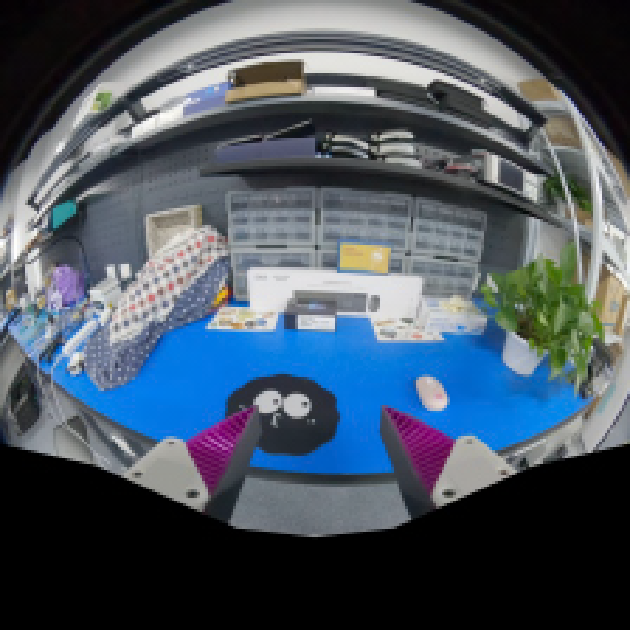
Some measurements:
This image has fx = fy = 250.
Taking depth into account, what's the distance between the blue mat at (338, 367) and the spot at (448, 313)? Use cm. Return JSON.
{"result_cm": 38.4}
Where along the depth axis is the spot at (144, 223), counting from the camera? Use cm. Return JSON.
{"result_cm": 90.0}
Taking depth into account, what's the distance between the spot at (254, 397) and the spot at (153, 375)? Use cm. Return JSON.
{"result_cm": 27.6}
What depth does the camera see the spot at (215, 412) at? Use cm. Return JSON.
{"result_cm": 41.8}
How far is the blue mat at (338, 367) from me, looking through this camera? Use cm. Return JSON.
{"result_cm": 55.5}
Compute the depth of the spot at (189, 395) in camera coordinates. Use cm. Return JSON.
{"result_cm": 44.8}
